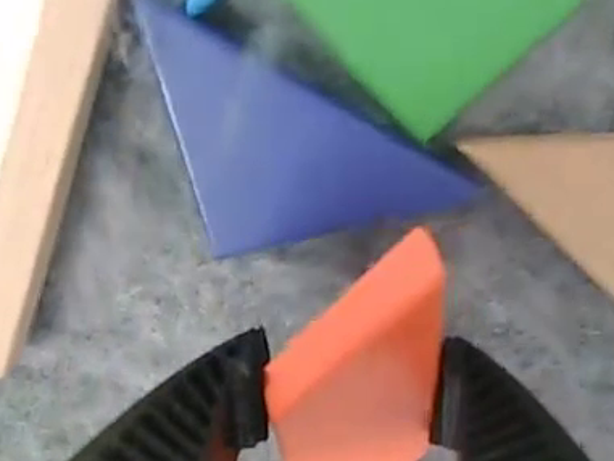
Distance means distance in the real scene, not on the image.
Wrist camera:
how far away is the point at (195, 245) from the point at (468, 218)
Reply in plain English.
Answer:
As the crow flies, the point at (468, 218) to the point at (195, 245) is 5.0 cm.
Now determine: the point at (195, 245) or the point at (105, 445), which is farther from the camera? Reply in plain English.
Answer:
As for the point at (195, 245) and the point at (105, 445), the farther away is the point at (195, 245).
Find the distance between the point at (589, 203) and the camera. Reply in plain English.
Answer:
The point at (589, 203) is at a depth of 12.2 cm.
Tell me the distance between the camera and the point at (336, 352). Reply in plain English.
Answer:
The camera's distance to the point at (336, 352) comes out to 10.5 cm.
